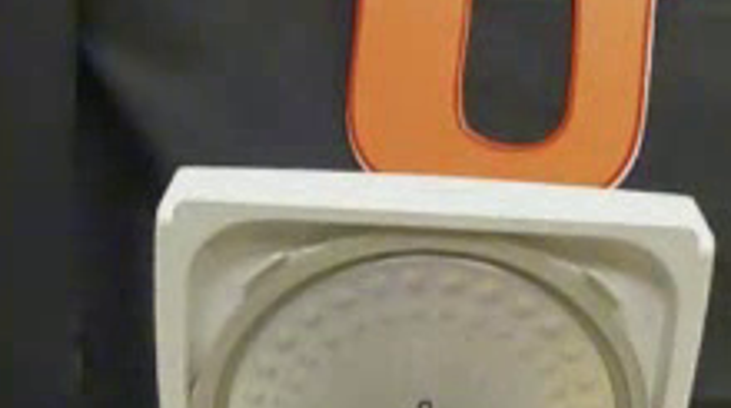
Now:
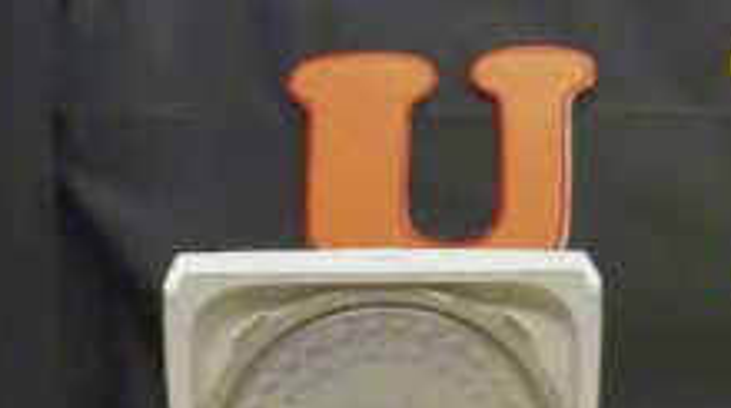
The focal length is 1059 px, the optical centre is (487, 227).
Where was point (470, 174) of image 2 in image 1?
[536, 66]
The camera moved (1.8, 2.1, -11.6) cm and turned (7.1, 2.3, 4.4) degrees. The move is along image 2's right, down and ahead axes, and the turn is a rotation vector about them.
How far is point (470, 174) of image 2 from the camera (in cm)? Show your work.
In image 1: (536, 66)
Lens distortion: too large to triangulate
Estimated depth ≈ 107.6 cm
